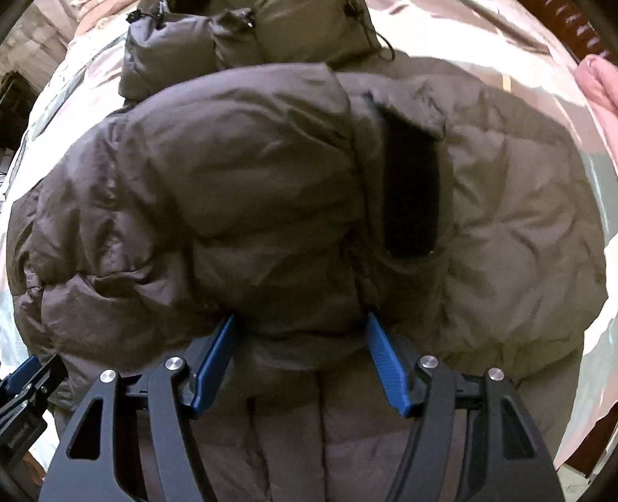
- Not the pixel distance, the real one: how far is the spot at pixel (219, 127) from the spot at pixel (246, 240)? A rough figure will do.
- Measured in 3D, the distance from the spot at pixel (219, 127) to the spot at pixel (246, 240) is 4 cm.
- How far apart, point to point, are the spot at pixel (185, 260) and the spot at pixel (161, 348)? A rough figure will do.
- The distance from the spot at pixel (185, 260) to the spot at pixel (161, 348) is 5 cm.
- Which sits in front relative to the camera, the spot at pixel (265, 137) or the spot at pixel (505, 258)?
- Between the spot at pixel (265, 137) and the spot at pixel (505, 258), the lens is nearest to the spot at pixel (265, 137).
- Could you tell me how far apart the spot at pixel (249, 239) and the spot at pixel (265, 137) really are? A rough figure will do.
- Measured point to point, the spot at pixel (249, 239) and the spot at pixel (265, 137) are 4 cm apart.
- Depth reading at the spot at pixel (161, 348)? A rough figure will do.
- Along the camera's viewing axis, the spot at pixel (161, 348) is 10 cm out.
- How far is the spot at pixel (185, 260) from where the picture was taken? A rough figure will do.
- The estimated depth of the spot at pixel (185, 260) from the camera is 9 cm.
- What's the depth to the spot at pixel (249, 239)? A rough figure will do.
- From where the picture was taken, the spot at pixel (249, 239) is about 9 cm away.
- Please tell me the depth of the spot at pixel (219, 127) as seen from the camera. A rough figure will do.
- The scene depth at the spot at pixel (219, 127) is 7 cm.
